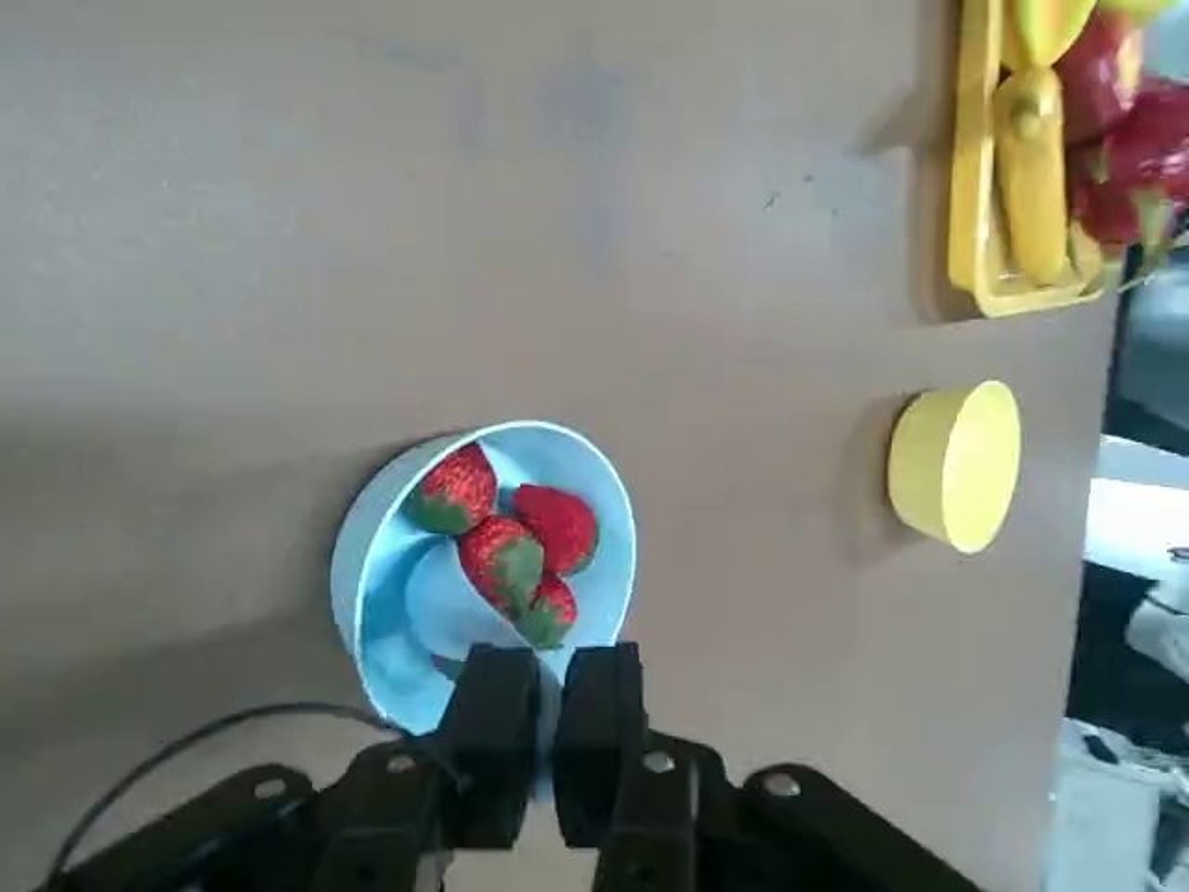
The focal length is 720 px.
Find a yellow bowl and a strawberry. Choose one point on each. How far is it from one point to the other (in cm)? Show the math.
Yellow bowl: at (979, 428), depth ≈ 51.8 cm
Strawberry: at (560, 519), depth ≈ 27.5 cm
Offset in the image plane ≈ 29.4 cm
Depth offset = 51.8 - 27.5 = 24.3 cm
Distance = √(offset in the image plane² + depth offset²) = √(29.4² + 24.3²) = 38.1 cm
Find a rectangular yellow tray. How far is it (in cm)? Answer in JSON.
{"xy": [979, 268], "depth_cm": 47.9}
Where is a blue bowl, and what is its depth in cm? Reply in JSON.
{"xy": [385, 617], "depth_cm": 26.0}
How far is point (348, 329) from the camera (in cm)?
25.0
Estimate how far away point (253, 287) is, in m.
0.23
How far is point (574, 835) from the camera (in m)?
0.12
